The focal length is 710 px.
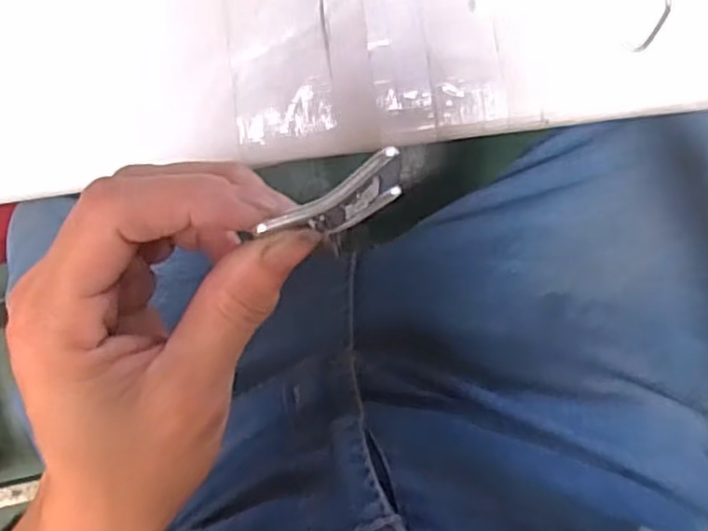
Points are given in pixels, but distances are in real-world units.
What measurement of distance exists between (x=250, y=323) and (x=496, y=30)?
0.661 feet

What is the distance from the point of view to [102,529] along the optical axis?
0.199 meters

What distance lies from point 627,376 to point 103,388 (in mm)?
319

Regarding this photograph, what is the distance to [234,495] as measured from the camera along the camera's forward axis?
352 mm

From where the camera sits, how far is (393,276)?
1.551 ft

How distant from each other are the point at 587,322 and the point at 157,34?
0.958 ft

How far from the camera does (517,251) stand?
477mm

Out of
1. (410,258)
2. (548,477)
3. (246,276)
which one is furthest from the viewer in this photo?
(410,258)

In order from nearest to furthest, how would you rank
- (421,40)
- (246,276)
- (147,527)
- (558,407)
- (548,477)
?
1. (246,276)
2. (147,527)
3. (421,40)
4. (548,477)
5. (558,407)

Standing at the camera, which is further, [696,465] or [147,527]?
[696,465]

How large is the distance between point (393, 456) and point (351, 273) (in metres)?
0.161

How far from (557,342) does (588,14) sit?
0.629ft

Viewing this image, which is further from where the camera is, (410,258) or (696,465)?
(410,258)

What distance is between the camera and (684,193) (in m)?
0.491

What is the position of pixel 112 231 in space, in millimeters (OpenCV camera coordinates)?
(-57, -8, 164)

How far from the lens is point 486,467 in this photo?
356 mm

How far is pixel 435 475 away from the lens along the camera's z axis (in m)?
0.337

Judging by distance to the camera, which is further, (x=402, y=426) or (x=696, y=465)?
(x=696, y=465)

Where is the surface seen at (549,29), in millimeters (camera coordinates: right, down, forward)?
(86, -106, 323)

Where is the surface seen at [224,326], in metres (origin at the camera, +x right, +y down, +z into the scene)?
(-0.034, 0.016, 0.186)

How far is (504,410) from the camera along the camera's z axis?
399 mm

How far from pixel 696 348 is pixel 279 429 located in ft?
0.788

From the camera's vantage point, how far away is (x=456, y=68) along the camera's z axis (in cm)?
32.5
